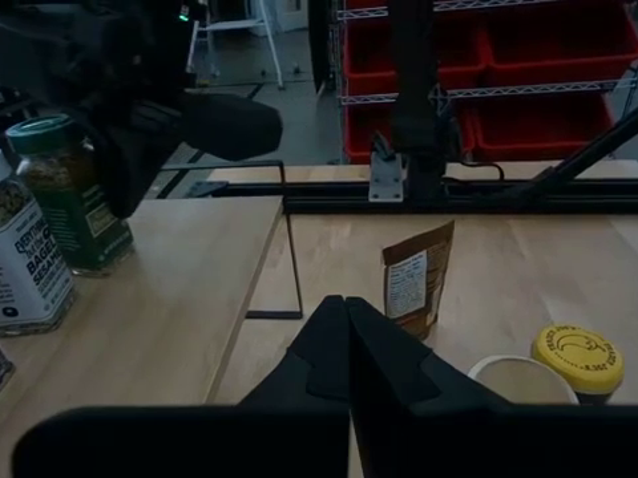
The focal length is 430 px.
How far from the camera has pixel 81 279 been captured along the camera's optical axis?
0.997ft

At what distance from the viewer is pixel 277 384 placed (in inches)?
2.50

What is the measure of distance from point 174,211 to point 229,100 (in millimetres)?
169

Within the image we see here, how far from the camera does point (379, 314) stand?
9.4 cm

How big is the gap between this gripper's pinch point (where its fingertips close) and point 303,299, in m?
0.386

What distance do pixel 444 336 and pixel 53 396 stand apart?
337 millimetres

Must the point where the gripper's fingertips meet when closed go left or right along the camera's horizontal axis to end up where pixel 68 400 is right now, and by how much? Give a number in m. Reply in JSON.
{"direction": "left", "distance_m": 0.135}

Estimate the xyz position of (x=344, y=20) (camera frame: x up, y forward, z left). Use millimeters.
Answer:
(874, 1722, -102)

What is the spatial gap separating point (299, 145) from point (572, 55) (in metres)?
1.740

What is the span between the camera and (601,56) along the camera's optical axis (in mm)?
1762

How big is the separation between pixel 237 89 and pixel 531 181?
4.375 m

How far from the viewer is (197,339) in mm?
246

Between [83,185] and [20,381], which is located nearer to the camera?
[20,381]

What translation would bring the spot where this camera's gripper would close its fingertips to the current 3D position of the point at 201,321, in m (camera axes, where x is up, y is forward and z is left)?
(-0.030, 0.148, 0.079)

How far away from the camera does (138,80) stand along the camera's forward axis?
24.1 cm

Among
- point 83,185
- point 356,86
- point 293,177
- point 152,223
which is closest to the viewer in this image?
point 83,185

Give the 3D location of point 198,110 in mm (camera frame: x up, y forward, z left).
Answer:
(71, 238, 67)

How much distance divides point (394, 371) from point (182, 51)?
0.823 ft

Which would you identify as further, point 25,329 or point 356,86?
point 356,86

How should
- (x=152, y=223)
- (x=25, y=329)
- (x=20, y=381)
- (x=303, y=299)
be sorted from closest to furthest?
(x=20, y=381) → (x=25, y=329) → (x=152, y=223) → (x=303, y=299)

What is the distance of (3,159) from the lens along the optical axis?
226 mm

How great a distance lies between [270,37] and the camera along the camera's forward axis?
199.14 inches

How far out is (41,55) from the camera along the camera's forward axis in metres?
0.208

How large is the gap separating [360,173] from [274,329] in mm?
398

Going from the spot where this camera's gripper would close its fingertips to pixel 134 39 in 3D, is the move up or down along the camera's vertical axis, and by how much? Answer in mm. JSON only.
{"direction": "up", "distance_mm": 127}

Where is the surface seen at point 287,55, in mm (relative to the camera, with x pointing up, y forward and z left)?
(2200, 5140, 378)

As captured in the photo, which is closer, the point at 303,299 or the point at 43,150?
the point at 43,150
